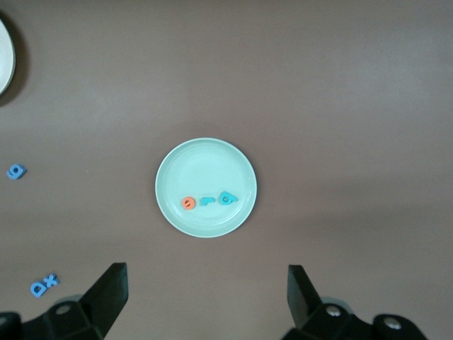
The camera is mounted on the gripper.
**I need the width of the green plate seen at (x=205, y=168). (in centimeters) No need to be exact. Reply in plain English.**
Measured across, the green plate seen at (x=205, y=168) comes to 20 centimeters.

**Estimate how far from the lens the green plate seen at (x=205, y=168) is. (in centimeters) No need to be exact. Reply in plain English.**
The estimated depth of the green plate seen at (x=205, y=168) from the camera is 55 centimeters.

